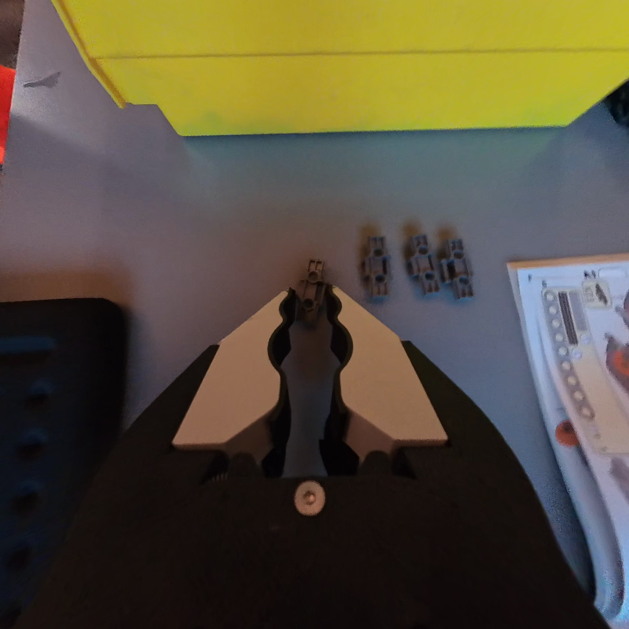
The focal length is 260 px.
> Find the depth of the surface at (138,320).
15.2 cm.
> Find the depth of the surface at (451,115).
16.7 cm.
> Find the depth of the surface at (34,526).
11.4 cm.
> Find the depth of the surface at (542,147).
18.1 cm.
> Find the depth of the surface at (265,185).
17.0 cm.
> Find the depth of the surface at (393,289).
16.1 cm.
